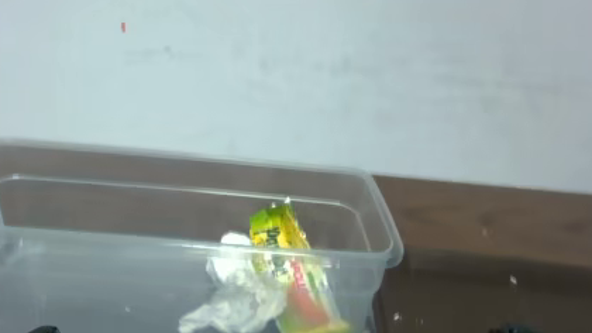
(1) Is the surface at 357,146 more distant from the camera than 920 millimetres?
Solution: No.
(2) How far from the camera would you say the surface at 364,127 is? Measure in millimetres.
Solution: The camera is 619 millimetres from the surface at 364,127.
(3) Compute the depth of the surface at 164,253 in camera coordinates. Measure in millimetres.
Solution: It's 268 millimetres away.
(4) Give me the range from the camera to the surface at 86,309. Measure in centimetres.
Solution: Depth: 29.1 centimetres.
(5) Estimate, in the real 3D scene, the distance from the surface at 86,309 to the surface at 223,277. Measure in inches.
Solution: Roughly 3.8 inches.
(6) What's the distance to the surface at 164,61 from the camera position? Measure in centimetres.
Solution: Close to 57.9 centimetres.
